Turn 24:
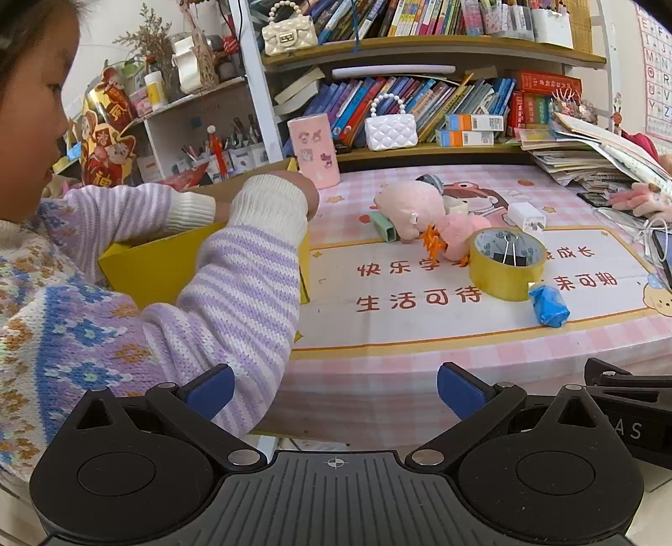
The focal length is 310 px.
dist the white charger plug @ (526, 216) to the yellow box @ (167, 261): 18.3 inches
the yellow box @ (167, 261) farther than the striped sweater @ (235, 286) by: 5.2 inches
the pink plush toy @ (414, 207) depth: 15.0 inches
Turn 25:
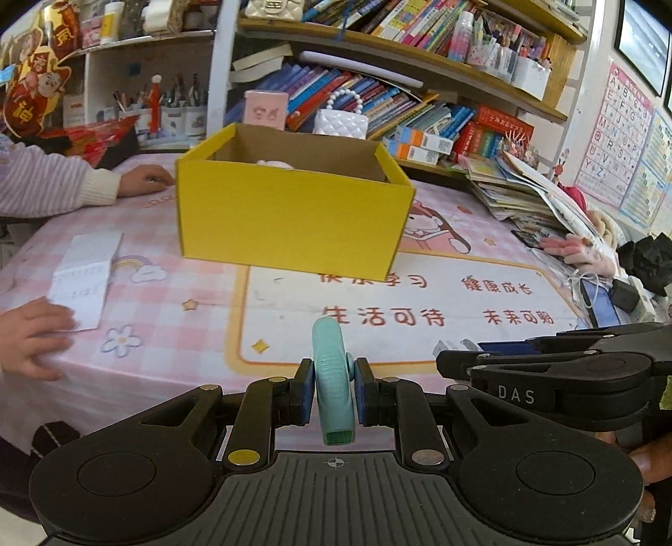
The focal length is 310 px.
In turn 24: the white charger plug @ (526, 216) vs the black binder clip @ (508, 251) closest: The black binder clip
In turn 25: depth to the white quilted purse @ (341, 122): 25.8 inches
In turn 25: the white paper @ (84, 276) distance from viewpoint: 10.5 inches
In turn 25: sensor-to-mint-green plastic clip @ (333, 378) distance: 4.9 inches
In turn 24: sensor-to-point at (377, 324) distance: 11.7 inches
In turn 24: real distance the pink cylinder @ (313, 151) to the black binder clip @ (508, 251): 18.4 inches
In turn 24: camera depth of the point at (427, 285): 13.0 inches
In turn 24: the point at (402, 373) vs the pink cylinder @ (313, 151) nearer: The point at (402, 373)
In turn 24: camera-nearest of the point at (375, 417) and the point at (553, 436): The point at (553, 436)
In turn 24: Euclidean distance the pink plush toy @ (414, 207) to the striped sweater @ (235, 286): 10.8 inches
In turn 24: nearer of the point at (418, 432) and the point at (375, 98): The point at (418, 432)
